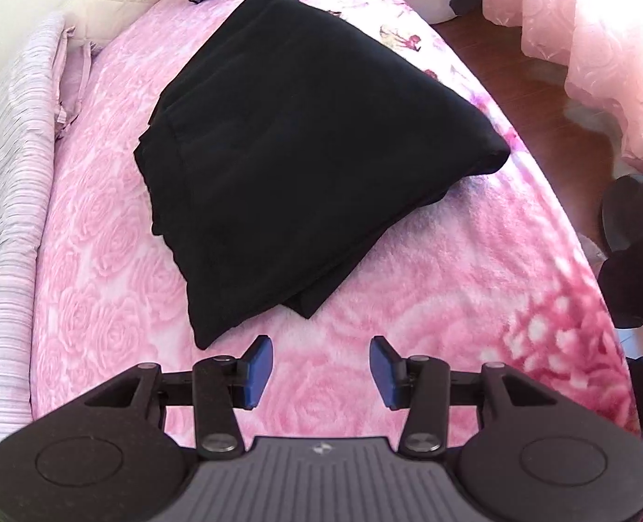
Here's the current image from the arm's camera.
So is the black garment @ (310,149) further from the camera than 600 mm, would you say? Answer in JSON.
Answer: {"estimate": false}
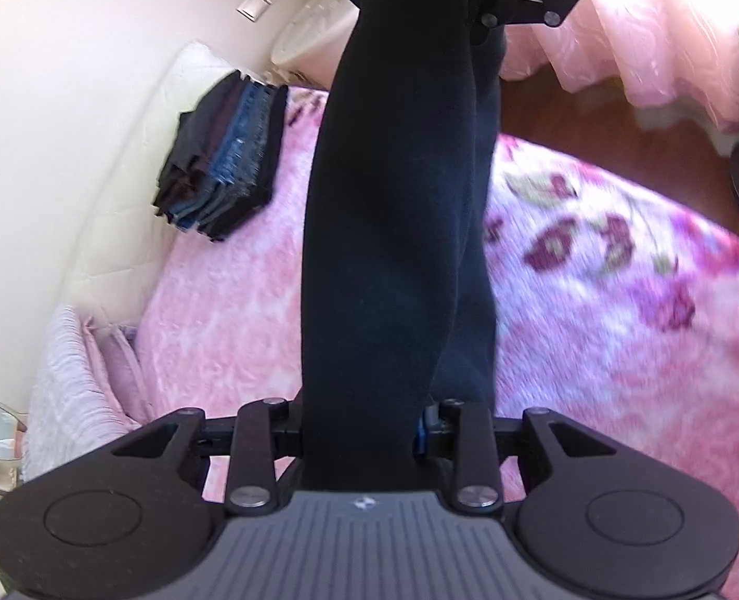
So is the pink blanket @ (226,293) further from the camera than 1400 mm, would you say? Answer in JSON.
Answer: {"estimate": false}
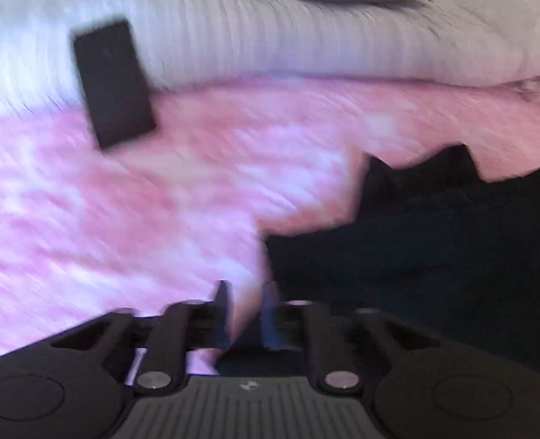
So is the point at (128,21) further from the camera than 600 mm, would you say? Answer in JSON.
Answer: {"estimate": false}
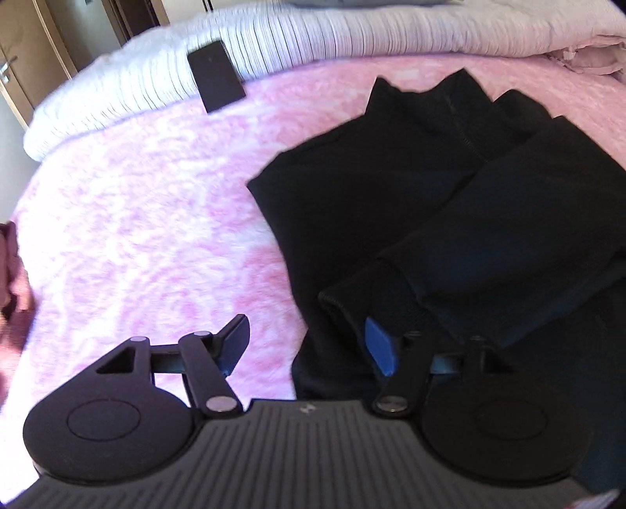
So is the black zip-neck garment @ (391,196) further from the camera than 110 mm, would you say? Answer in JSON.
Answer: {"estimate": true}
